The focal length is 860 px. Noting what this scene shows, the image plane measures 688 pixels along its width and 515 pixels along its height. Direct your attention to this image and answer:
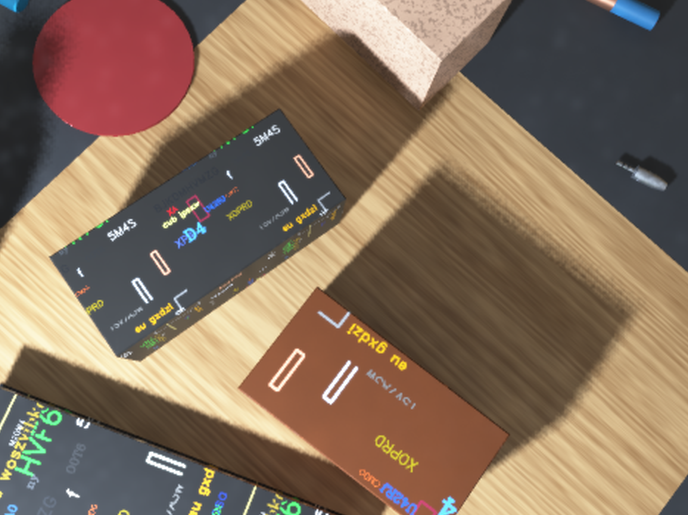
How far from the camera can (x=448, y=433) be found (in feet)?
1.452

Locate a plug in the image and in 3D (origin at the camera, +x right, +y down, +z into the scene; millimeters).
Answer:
(644, 177), at (194, -52, 541)

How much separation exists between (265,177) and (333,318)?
84mm

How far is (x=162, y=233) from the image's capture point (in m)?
0.455

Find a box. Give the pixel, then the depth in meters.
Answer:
(201,237), 0.456 meters

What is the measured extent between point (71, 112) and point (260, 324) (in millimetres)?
174

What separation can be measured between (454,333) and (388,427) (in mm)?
105

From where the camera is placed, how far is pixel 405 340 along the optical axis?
525 millimetres

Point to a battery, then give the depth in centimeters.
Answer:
(622,5), 55.4 centimeters

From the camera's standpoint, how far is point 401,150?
543mm

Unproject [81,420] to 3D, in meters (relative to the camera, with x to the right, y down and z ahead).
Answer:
(-0.142, 0.087, 0.483)

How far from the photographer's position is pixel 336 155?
540 millimetres

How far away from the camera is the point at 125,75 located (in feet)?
1.758

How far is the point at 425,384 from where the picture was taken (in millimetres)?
446

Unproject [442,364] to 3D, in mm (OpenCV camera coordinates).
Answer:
(60, 65, 524)

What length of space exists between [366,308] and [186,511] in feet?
0.497

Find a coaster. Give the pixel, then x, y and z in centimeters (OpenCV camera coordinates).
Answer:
[114, 62], at (-14.3, -12.2, 53.7)

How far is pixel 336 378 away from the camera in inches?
17.46
